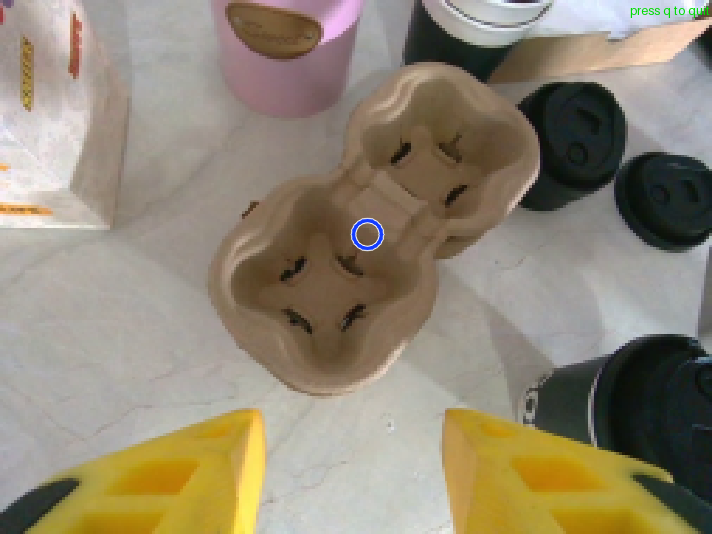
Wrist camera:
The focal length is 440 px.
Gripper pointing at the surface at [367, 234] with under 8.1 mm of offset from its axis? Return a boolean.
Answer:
False
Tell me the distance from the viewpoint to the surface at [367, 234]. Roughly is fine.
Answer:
244 mm.
